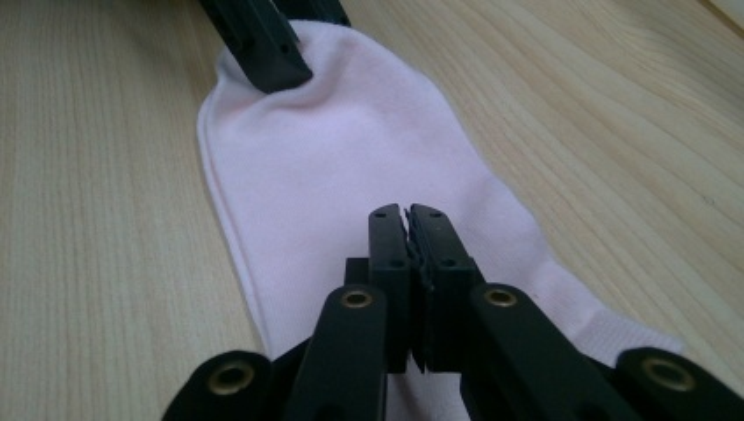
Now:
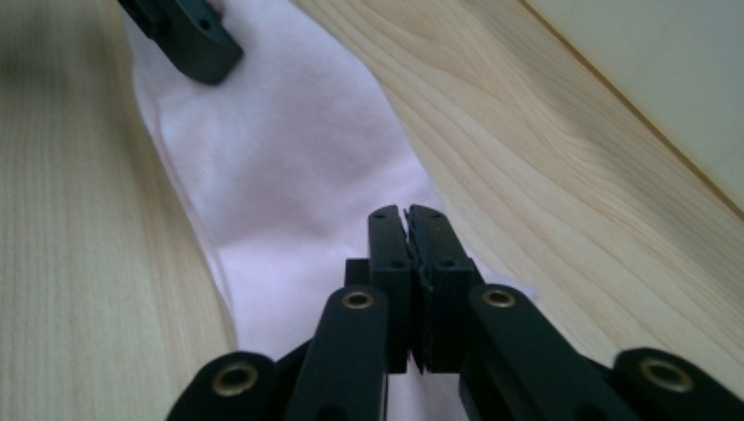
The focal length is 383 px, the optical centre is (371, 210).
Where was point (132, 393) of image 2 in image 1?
[194, 234]
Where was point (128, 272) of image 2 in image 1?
[184, 135]
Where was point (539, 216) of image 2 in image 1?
[596, 98]
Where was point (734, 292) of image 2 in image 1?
out of view
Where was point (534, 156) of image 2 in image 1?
[591, 45]
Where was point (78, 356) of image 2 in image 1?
[142, 202]
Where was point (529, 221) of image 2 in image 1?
[585, 103]
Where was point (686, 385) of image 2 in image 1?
on the gripper
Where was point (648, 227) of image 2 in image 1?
[715, 111]
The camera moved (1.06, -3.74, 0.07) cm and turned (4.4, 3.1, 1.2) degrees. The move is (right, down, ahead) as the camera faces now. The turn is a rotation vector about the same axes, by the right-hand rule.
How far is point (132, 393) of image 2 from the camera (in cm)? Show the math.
Same point in image 1: (194, 234)
Lens distortion: small
Without the rotation = (194, 234) rotated by (-4.4, -3.1, -1.2) degrees = (167, 269)
Shift in y = 269 - 393 = -124 px
Pixels from centre = 269 - 210 = 59 px
Depth = (focal length * move down - pixels from centre * move ahead) / shift = (383 * (-3.74) - 59 * 0.07) / (-124) = (-1432.42 - 4.13) / (-124) = -1436.55 / (-124) = 11.6 cm
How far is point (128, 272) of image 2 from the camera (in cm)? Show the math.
Same point in image 1: (184, 135)
Lens distortion: small
Without the rotation = (184, 135) rotated by (-4.4, -3.1, -1.2) degrees = (159, 168)
Shift in y = 168 - 272 = -104 px
Pixels from centre = 168 - 210 = -42 px
Depth = (focal length * move down - pixels from centre * move ahead) / shift = (383 * (-3.74) - (-42) * 0.07) / (-104) = (-1432.42 - (-2.94)) / (-104) = -1429.48 / (-104) = 13.7 cm
